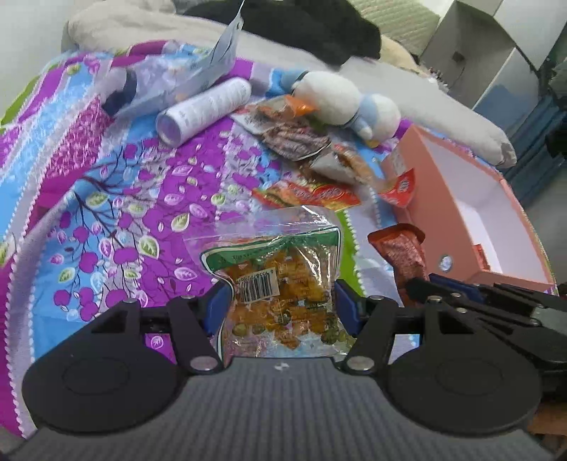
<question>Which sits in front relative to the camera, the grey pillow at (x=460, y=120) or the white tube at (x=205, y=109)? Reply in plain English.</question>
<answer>Between the grey pillow at (x=460, y=120) and the white tube at (x=205, y=109), the one more in the foreground is the white tube.</answer>
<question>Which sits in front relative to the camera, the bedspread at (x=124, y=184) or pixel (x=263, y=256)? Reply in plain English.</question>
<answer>Between the bedspread at (x=124, y=184) and pixel (x=263, y=256), the one more in the foreground is pixel (x=263, y=256).</answer>
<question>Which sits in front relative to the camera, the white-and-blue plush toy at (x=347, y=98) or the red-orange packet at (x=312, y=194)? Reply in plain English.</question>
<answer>Between the white-and-blue plush toy at (x=347, y=98) and the red-orange packet at (x=312, y=194), the one more in the foreground is the red-orange packet.</answer>
